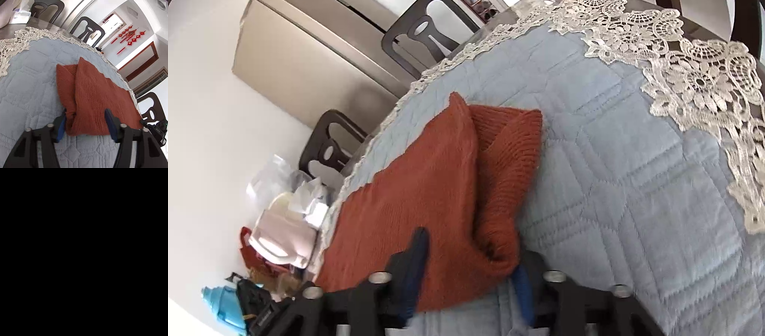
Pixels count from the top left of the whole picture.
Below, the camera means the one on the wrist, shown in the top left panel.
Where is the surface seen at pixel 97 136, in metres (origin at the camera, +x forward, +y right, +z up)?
(0.127, 0.025, -0.101)

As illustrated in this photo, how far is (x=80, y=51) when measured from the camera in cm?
30.6

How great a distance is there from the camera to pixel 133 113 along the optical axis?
0.851ft

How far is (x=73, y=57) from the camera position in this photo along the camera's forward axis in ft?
0.789

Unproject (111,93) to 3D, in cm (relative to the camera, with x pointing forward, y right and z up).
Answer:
(22.7, 8.2, -2.9)

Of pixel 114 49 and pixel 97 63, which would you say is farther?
pixel 114 49

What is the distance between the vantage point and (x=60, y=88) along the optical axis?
131 millimetres

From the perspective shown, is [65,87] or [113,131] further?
[65,87]

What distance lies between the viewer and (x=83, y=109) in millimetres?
122

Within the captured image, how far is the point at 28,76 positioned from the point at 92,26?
1029 millimetres

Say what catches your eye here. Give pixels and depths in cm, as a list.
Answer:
- rust-orange knitted garment (95, 98): 16.2 cm
- blue quilted mat (23, 97): 9.0 cm

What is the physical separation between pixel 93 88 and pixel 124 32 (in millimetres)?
3497

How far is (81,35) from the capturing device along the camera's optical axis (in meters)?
0.889

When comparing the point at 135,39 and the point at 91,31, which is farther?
the point at 135,39

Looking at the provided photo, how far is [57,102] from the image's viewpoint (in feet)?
0.408

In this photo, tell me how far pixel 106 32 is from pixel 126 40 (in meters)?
1.327

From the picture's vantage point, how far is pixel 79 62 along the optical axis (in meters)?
0.208

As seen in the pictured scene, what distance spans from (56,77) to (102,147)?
162 millimetres
